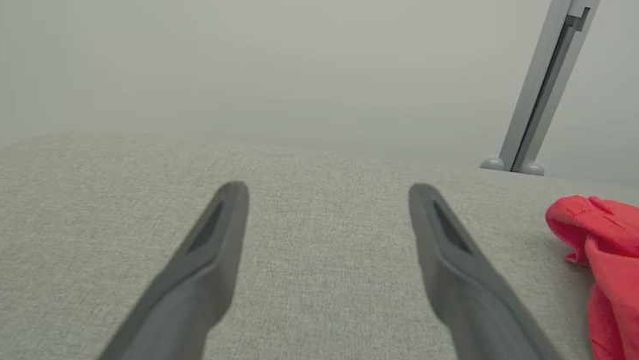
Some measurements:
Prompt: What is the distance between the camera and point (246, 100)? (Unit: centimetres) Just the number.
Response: 73.0

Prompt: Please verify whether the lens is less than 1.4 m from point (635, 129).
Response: yes

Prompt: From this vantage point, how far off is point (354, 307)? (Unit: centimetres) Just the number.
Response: 25.3

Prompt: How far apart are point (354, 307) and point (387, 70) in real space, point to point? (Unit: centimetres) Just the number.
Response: 49.6

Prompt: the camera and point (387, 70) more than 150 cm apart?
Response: no

